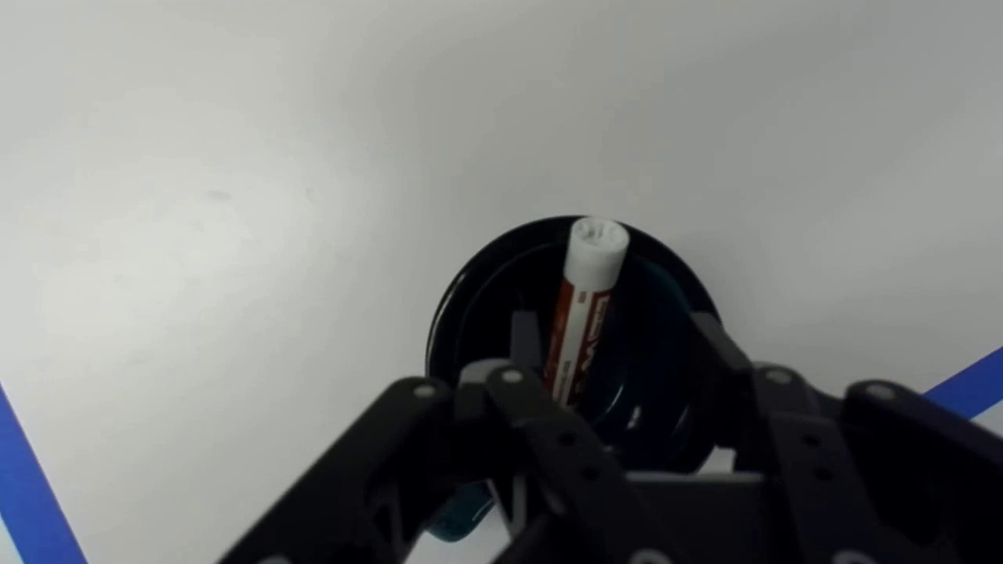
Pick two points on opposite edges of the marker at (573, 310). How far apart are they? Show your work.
Actual size ≈ 1.6 cm
Edges: (557, 307), (604, 316)
Size in pixels = sqrt((604 - 557)^2 + (316 - 307)^2) = 48 px
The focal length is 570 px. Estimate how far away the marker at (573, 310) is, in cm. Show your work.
Depth = focal length * actual size / size in pixels = 570 * 1.6 / 48 = 19.0 cm
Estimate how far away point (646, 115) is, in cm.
29.2
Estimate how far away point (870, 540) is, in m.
0.072
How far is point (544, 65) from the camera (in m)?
0.289
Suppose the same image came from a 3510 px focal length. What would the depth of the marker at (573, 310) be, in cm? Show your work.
Depth = focal length * actual size / size in pixels = 3510 * 1.6 / 48 = 117.0 cm
